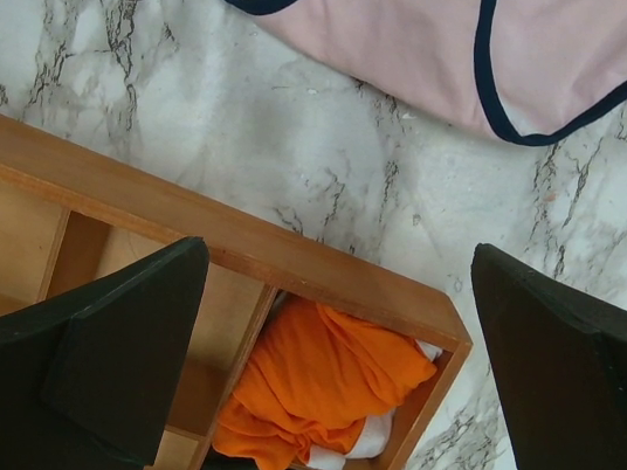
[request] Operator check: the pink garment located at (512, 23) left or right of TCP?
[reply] right
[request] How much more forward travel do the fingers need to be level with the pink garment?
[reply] 0.112 meters
